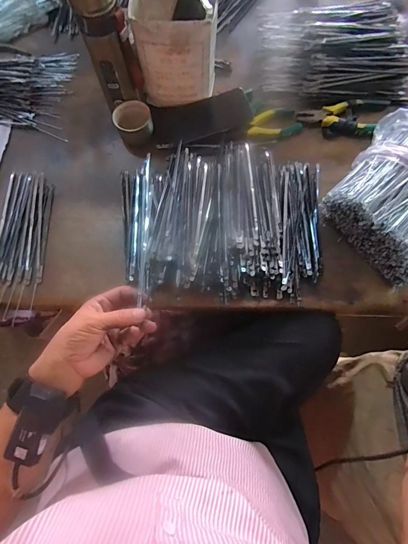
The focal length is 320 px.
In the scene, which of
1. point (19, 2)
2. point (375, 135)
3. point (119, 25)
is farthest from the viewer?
point (19, 2)

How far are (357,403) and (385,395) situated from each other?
0.185ft

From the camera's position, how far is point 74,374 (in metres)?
0.34

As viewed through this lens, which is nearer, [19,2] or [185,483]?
[185,483]

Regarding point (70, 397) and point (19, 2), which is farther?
point (19, 2)

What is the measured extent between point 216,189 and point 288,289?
0.19 meters

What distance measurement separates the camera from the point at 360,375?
62.6 centimetres

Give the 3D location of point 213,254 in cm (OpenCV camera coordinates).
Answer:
(1.4, -2.6, 46.8)

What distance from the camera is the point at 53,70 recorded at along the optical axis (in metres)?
0.59

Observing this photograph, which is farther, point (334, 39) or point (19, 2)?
point (19, 2)

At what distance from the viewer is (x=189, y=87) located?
52.6 cm

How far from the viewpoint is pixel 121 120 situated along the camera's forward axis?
0.55 m

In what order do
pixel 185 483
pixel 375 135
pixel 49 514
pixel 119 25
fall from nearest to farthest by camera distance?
pixel 49 514
pixel 185 483
pixel 119 25
pixel 375 135

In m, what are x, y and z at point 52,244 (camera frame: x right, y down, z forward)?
(-0.248, -0.046, 0.507)

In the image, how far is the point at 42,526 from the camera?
9.08 inches

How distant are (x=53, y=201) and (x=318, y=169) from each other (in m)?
0.45

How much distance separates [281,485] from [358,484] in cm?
28.4

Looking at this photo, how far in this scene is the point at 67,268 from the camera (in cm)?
49.3

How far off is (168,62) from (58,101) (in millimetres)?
247

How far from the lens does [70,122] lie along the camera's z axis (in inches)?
22.78

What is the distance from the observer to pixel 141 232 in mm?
497

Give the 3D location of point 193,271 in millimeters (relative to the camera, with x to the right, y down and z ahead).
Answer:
(-16, -1, 444)

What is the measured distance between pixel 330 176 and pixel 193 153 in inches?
9.22
